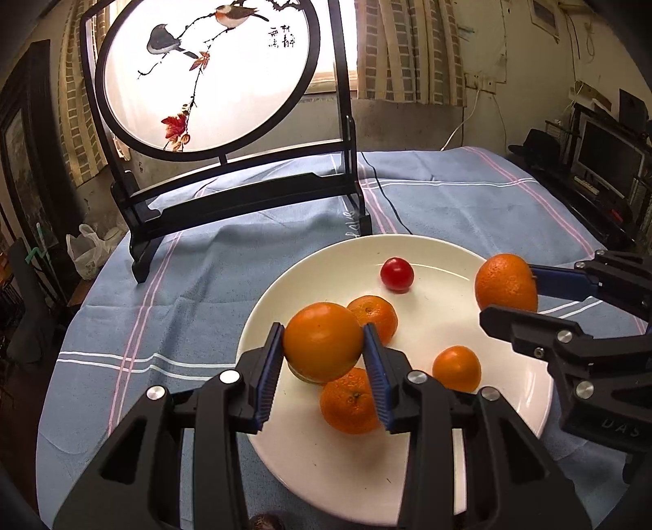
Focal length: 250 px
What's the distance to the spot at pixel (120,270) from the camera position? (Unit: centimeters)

31.6 centimeters

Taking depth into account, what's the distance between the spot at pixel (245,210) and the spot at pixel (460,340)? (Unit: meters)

0.312 meters

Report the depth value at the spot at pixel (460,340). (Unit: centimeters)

18.8 centimeters

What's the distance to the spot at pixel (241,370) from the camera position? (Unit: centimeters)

8.4 centimeters

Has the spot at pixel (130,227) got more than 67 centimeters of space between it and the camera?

No

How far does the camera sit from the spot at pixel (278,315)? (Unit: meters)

0.210 meters

